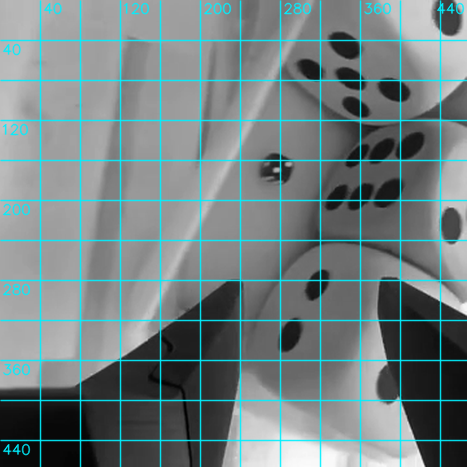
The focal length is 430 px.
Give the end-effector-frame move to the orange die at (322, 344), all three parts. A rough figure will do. right 0.01 m, down 0.05 m, forward 0.06 m
